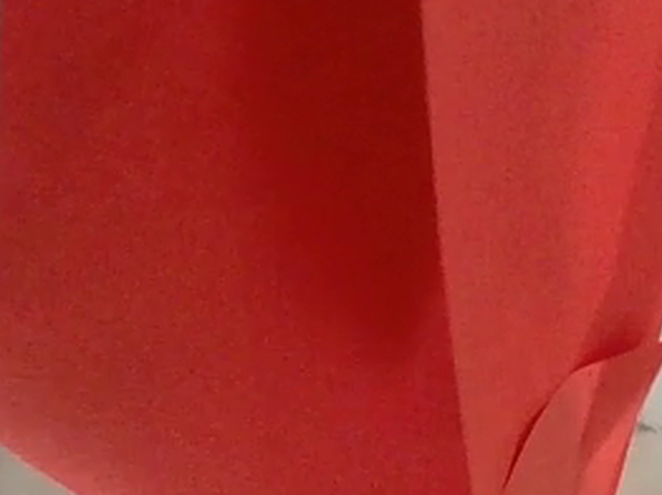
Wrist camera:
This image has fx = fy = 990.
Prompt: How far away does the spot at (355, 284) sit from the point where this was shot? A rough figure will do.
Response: That's 4 inches.

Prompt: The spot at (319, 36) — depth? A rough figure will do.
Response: Maybe 4 inches.

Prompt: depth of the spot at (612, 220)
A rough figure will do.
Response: 5 inches.

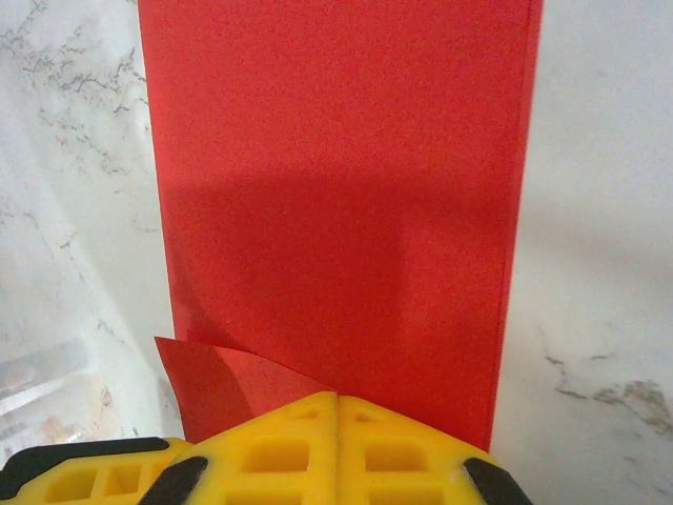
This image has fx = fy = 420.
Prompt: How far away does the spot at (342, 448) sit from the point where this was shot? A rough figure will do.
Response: That's 3 inches.

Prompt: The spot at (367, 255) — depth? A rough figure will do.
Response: Maybe 3 inches.

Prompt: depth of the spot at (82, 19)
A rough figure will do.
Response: 5 inches.

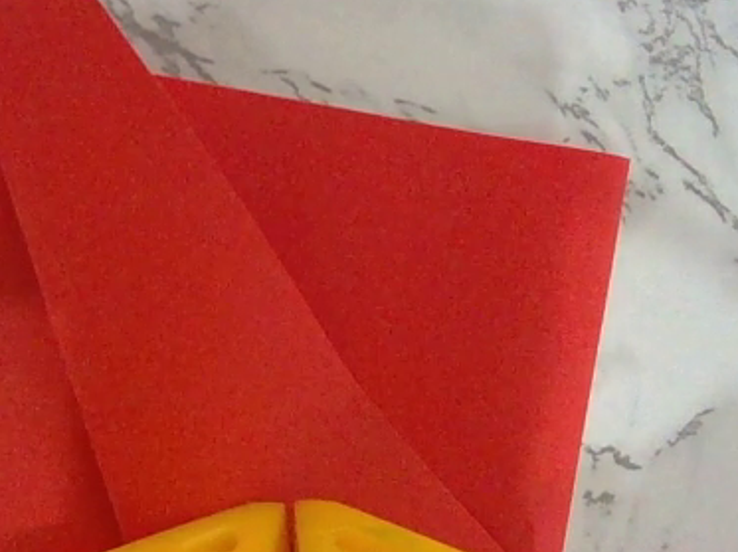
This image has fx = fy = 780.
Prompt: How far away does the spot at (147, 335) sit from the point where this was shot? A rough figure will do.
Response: That's 3 inches.

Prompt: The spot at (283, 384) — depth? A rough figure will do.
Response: Maybe 3 inches.

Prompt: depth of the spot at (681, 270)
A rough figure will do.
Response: 5 inches.

